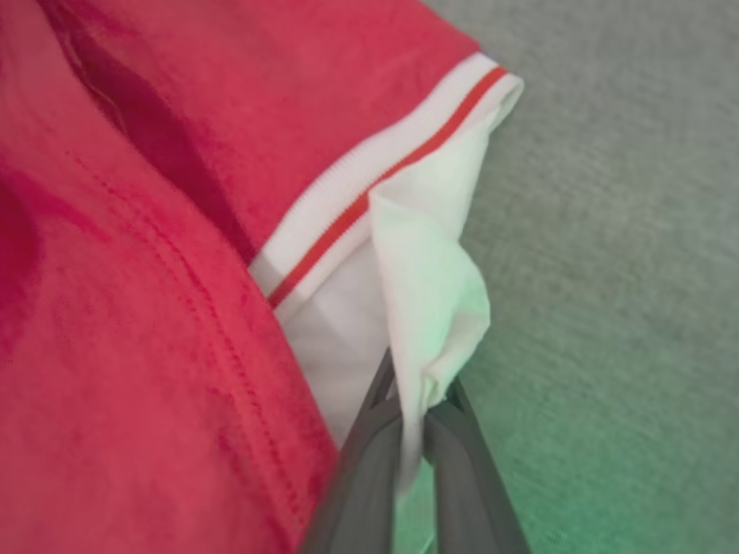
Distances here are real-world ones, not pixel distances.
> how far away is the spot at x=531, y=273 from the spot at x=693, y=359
The spot at x=693, y=359 and the spot at x=531, y=273 sit about 0.051 metres from each other.
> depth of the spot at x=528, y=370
The scene depth at the spot at x=528, y=370 is 0.109 metres.
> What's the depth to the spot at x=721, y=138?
The distance between the camera and the spot at x=721, y=138 comes out to 0.108 metres.
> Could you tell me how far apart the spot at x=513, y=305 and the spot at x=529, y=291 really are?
Between the spot at x=513, y=305 and the spot at x=529, y=291, the distance is 0.006 metres.
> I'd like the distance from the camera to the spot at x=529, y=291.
The spot at x=529, y=291 is at a depth of 0.111 metres.
